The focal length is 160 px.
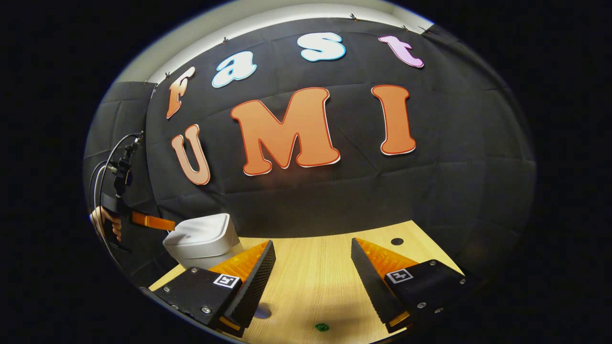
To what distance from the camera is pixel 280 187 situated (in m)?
0.612

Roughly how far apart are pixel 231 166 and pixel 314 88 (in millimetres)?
484

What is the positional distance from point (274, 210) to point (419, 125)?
0.747 metres

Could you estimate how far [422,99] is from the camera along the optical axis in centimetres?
44.3

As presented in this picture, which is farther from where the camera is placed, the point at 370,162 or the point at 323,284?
the point at 370,162

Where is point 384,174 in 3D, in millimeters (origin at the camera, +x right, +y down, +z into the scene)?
(306, -8, 561)

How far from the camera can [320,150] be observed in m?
0.549

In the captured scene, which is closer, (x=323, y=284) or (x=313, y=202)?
(x=323, y=284)

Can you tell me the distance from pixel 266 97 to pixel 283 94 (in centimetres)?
6.8

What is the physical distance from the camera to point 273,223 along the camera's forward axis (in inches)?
26.43

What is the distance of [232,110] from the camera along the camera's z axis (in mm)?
518

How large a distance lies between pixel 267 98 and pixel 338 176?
1.428ft

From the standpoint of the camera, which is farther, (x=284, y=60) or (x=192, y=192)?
(x=192, y=192)

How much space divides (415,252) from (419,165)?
0.406 m

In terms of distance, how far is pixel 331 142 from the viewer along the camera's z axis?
1.764 feet

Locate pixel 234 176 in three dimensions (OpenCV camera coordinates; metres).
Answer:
(-0.312, 0.001, 0.612)

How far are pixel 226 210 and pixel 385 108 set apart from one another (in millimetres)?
851

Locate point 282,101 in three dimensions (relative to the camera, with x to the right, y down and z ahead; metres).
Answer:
(-0.090, -0.310, 0.504)

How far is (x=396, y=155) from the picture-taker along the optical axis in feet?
1.739

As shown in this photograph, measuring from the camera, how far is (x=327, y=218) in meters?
0.642

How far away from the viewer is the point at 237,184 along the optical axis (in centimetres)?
62.3
